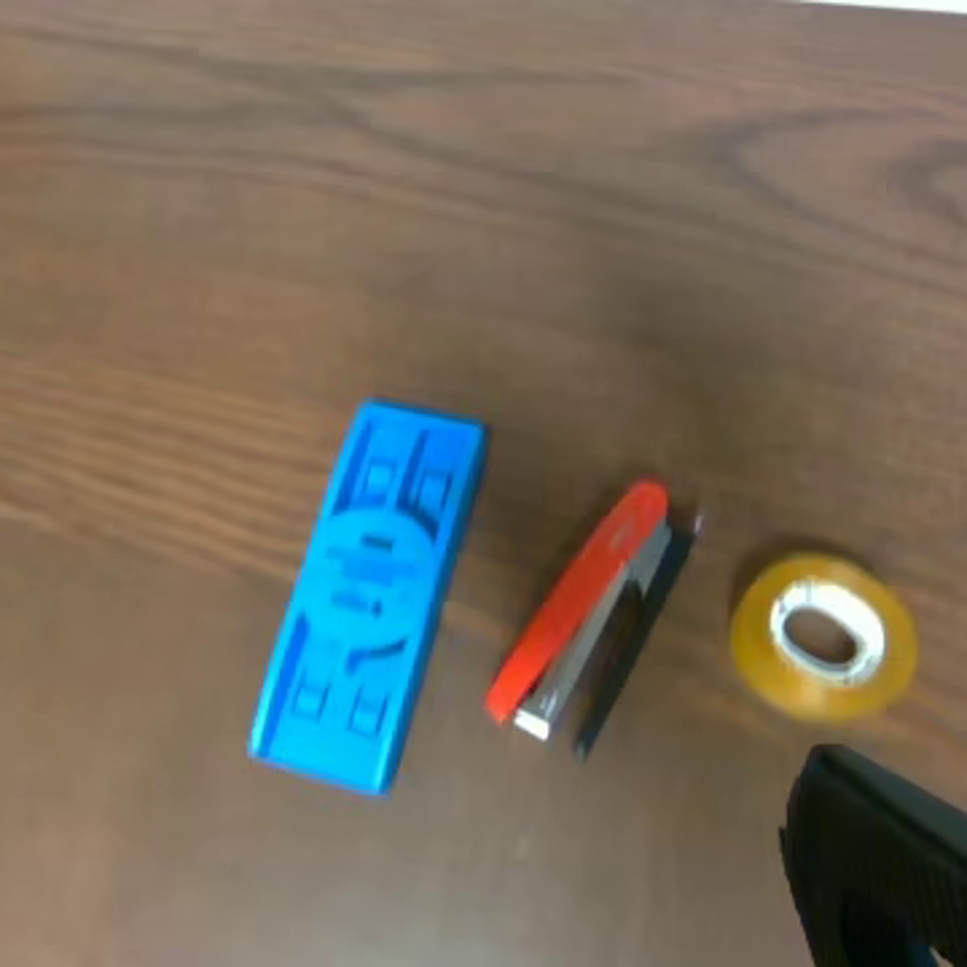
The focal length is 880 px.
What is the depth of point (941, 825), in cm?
7.3
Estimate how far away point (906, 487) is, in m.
0.327
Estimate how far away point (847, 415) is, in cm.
34.1
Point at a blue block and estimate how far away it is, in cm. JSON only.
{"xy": [355, 640], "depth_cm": 31.5}
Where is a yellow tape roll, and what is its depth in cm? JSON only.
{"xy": [820, 688], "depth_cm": 28.8}
